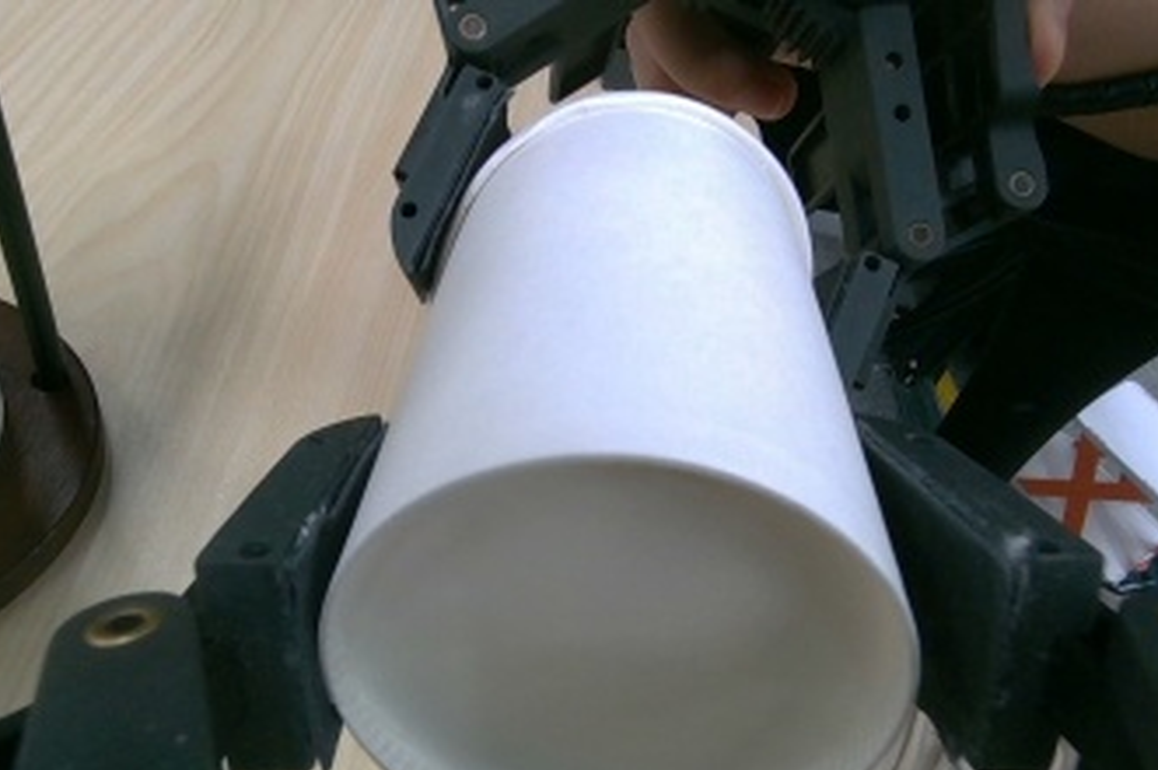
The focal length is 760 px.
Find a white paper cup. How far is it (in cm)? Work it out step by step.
Location: (617, 631)
Edges: (346, 555), (849, 420)
Apparent span = sqrt((849 - 346)^2 + (555 - 420)^2) = 521 px
True span: about 5.1 cm
Distance from the camera = focal length * true span / apparent span = 760 * 5.1 / 521 = 7.4 cm
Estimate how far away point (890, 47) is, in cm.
14.6
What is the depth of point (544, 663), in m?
0.07
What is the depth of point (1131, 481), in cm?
125.5
